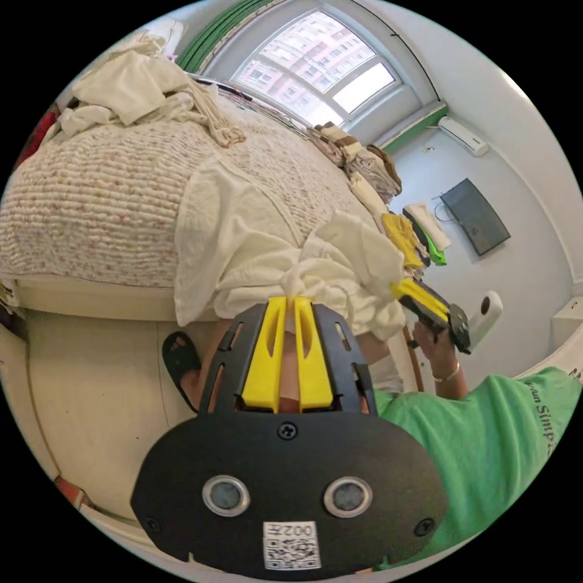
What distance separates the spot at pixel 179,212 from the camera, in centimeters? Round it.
17cm.
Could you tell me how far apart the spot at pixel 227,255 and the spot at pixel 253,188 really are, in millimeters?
120mm.
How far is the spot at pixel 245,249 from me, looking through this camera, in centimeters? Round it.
24cm.
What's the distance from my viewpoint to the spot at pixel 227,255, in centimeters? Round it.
22cm.
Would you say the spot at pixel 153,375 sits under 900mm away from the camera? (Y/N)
Y.
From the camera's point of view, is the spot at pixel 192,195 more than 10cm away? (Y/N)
Y.
